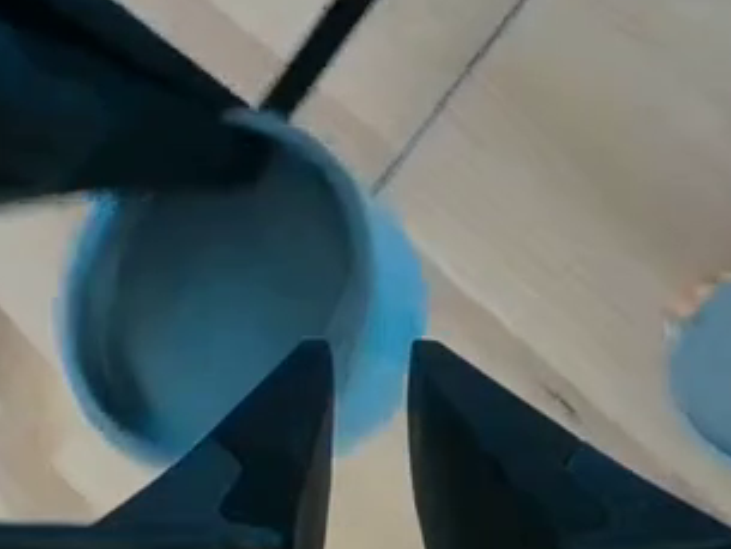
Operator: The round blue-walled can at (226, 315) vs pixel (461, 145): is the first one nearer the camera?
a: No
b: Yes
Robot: b
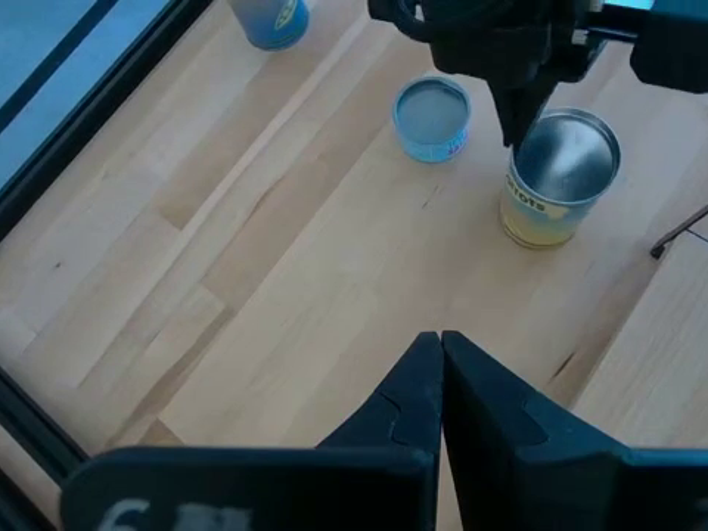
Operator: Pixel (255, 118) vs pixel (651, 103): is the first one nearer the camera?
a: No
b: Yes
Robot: a
